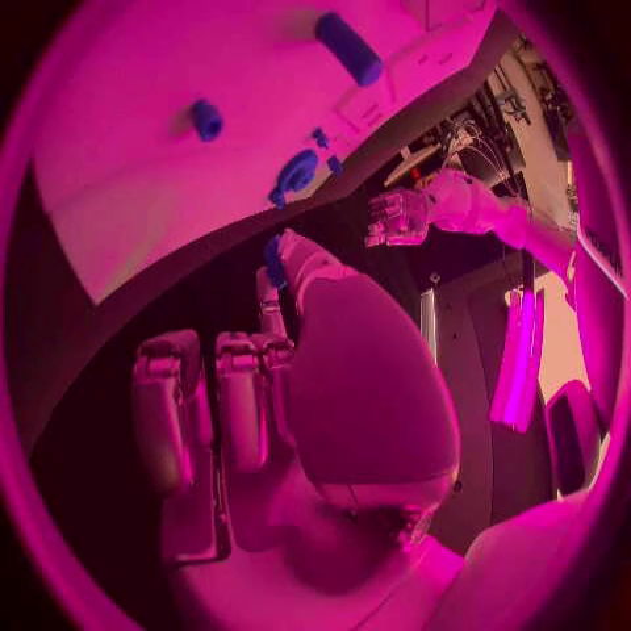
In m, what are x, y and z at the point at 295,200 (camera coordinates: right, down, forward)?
(-0.031, -0.182, 0.319)

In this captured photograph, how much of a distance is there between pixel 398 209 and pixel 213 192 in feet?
1.040

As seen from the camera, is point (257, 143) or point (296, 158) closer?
point (257, 143)

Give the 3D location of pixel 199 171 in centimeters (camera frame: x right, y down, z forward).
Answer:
(-8.1, -8.4, 9.7)

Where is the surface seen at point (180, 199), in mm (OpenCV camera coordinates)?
(-101, -73, 103)

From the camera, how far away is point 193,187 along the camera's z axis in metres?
0.106

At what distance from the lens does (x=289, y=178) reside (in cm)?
18.9

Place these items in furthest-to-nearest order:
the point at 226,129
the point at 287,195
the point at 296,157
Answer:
the point at 287,195
the point at 296,157
the point at 226,129

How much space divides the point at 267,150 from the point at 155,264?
0.505 ft

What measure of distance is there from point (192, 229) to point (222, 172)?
0.208ft

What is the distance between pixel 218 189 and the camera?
0.440 feet

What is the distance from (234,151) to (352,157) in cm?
28.4

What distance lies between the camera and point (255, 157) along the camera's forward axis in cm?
13.1

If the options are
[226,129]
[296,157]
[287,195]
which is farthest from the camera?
[287,195]

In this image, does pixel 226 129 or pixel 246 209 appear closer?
pixel 226 129

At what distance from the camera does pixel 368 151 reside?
318 mm

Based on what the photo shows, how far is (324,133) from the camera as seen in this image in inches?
6.08

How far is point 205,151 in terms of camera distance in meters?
0.086

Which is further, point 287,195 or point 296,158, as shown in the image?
point 287,195

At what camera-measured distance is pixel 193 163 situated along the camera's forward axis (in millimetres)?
86

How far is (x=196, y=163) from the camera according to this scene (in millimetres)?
88

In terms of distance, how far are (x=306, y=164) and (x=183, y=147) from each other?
15.0 cm

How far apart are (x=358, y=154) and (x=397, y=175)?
1331 millimetres
